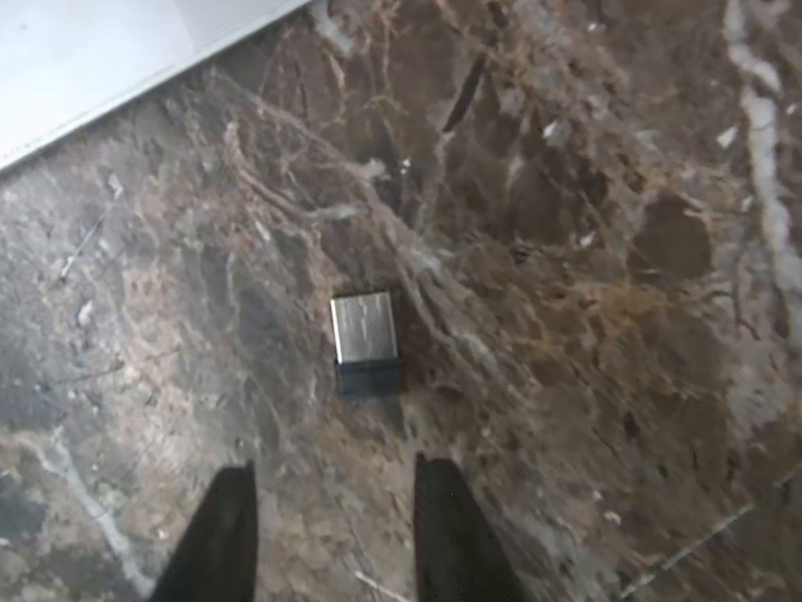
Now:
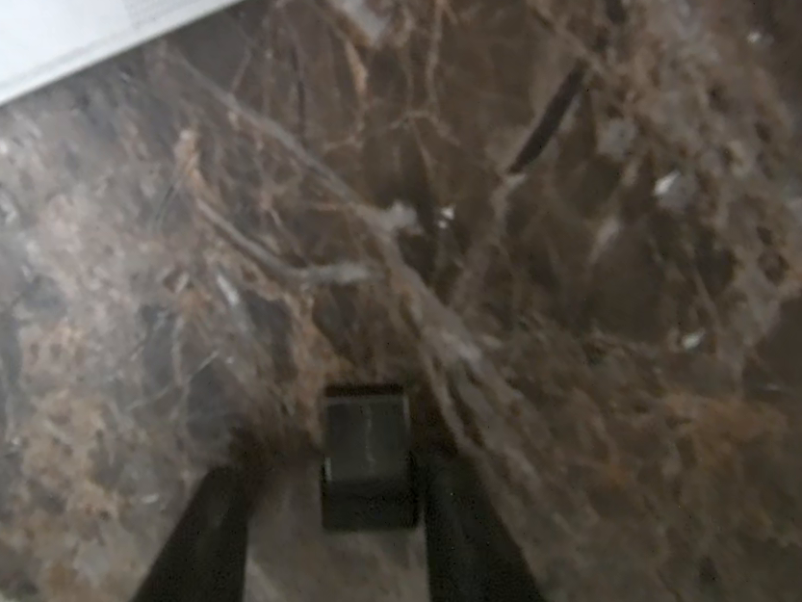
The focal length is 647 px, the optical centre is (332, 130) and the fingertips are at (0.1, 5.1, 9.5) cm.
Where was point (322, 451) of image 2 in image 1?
[334, 346]
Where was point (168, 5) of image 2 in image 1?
[217, 36]
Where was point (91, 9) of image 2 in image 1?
[171, 43]
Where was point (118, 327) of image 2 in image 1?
[190, 264]
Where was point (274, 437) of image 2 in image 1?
[301, 339]
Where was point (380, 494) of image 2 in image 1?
[377, 366]
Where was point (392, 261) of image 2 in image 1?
[372, 200]
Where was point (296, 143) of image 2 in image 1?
[302, 125]
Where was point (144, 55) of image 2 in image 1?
[202, 75]
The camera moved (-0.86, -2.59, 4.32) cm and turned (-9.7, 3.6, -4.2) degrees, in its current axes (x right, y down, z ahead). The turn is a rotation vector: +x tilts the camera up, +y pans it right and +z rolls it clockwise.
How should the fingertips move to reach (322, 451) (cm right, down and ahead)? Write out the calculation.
Match in image 1: (334, 346)
Lens distortion: small
Without the rotation = (334, 346) rotated by (9.7, -3.6, 4.2) degrees = (283, 228)
Shift in y = 228 - 451 = -223 px
Pixels from centre = 228 - 130 = 98 px
Depth = (focal length * move down - pixels from centre * move ahead) / shift = (647 * (-2.59) - 98 * 4.32) / (-223) = (-1675.73 - 423.36) / (-223) = -2099.09 / (-223) = 9.4 cm
Right of the camera: about -0.2 cm
Down from the camera: about 4.4 cm
From the fingertips = (right, down, depth) - fingertips = (-0.2, 4.4, 9.4) - (0.1, 5.1, 9.5) = (-0.3, -0.7, -0.1) cm
Between the fingers? yes
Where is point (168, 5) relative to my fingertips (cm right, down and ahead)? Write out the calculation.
Match in image 1: (217, 36)
Lens distortion: small
Without the rotation = (217, 36) rotated by (9.7, -3.6, 4.2) degrees = (181, -92)
Shift in y = -92 - 5 = -97 px
Pixels from centre = -92 - 130 = -222 px
Depth = (focal length * move down - pixels from centre * move ahead) / shift = (647 * (-2.59) - (-222) * 4.32) / (-97) = (-1675.73 - (-959.04)) / (-97) = -716.69 / (-97) = 7.4 cm
Right of the camera = (x - centre x) * depth / focal length = (168 - 332) * 7.4 / 647 = -1.9 cm
Down from the camera = (y - centre y) * depth / focal length = (5 - 130) * 7.4 / 647 = -1.4 cm
From the fingertips = (right, down, depth) - fingertips = (-1.9, -1.4, 7.4) - (0.1, 5.1, 9.5) = (-2.0, -6.5, -2.1) cm
Between the fingers? no
